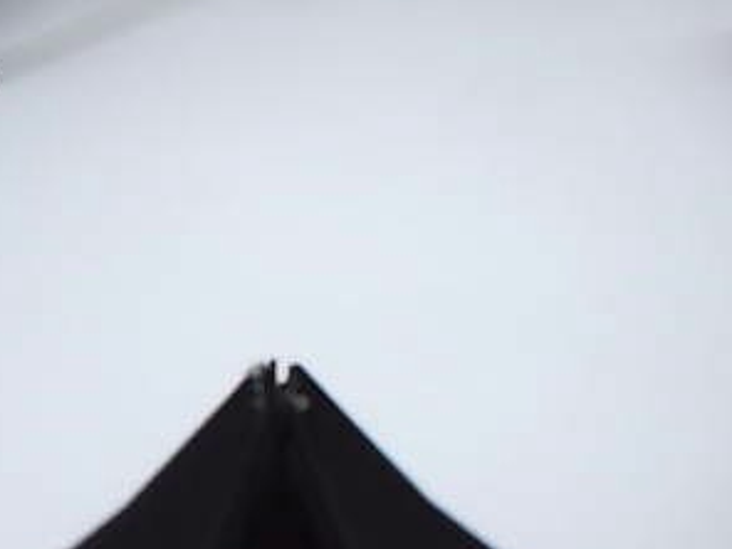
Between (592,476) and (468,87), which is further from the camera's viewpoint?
(468,87)

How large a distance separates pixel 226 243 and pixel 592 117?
0.449 feet

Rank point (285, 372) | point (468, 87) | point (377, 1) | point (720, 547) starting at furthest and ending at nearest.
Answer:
point (377, 1)
point (468, 87)
point (285, 372)
point (720, 547)

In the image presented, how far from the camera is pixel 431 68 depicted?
0.417 metres

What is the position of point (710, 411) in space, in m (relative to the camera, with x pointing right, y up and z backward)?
(0.082, -0.032, -0.279)

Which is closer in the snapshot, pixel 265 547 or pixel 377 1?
pixel 265 547

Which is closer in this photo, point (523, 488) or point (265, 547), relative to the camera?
point (265, 547)

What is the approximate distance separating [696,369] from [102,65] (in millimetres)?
249

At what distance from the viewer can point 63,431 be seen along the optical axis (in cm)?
27.6

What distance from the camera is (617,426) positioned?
0.905 ft

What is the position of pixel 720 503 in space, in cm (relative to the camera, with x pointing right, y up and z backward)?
(7.7, -4.9, -25.9)

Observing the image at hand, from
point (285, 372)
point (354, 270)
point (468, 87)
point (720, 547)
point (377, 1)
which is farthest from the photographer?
point (377, 1)

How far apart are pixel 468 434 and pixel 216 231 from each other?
0.353 feet

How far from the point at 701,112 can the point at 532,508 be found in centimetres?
18.4

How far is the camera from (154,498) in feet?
0.320

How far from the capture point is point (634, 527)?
0.254 m

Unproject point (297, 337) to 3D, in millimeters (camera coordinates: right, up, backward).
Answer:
(-18, -17, -302)

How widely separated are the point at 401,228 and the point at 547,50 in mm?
126

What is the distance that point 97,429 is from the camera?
276 mm

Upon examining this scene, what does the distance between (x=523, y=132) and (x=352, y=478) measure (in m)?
0.290

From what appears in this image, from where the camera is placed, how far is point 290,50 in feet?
1.413

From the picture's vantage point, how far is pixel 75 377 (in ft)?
0.952

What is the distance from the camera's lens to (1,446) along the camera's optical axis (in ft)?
0.892
